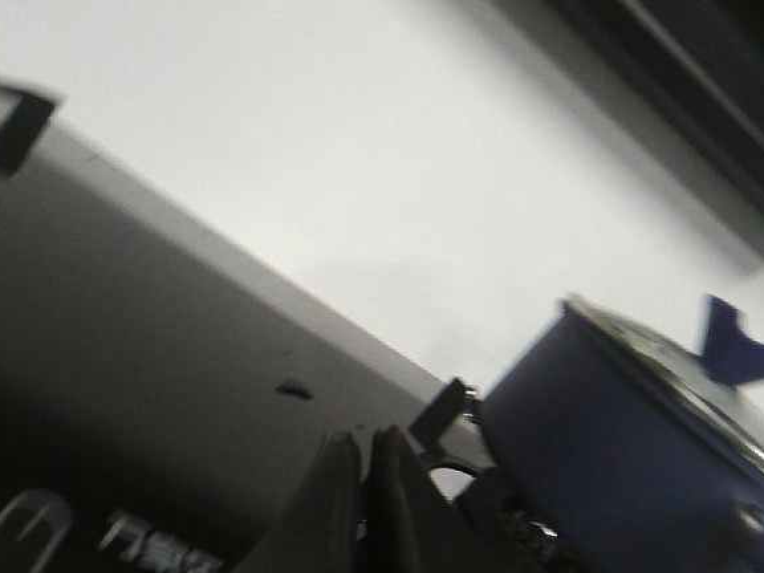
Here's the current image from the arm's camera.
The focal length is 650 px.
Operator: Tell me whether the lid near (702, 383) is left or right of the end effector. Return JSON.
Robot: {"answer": "right"}
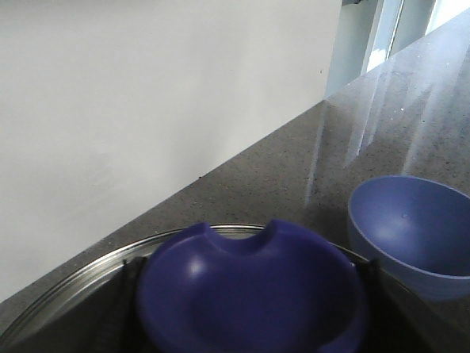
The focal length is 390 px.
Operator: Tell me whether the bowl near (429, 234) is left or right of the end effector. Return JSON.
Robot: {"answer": "right"}
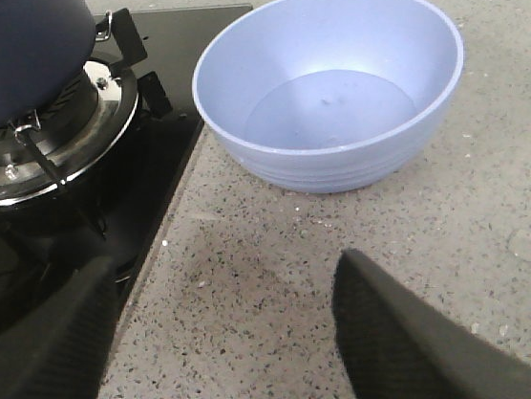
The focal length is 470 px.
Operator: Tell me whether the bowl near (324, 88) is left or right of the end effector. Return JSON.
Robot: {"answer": "right"}
